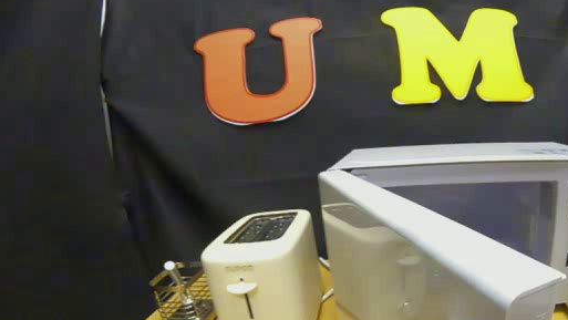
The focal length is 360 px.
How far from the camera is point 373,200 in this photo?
0.765 feet

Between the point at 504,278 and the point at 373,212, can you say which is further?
the point at 373,212

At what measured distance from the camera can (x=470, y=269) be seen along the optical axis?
0.111m

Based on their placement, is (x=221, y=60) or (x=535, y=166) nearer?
(x=535, y=166)

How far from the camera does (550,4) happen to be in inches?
24.99

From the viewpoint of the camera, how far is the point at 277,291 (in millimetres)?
365

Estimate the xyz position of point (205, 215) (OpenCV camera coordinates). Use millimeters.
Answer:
(-187, 140, 810)

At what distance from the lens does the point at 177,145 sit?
0.805 metres

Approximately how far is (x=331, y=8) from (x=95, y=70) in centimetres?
58.7

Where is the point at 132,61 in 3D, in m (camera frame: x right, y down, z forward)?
(-0.389, -0.301, 0.820)

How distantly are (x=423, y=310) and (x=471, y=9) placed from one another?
0.833 m

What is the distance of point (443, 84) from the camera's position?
0.722 metres

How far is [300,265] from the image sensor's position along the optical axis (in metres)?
0.398

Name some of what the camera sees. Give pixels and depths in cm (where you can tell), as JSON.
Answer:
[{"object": "wire holder", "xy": [183, 299]}, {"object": "white toaster", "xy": [260, 277], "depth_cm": 36.4}]

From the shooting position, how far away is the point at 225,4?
80.4 centimetres

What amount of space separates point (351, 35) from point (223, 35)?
29.5cm

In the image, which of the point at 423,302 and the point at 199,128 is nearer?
the point at 423,302

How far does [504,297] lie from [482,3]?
87.1 cm
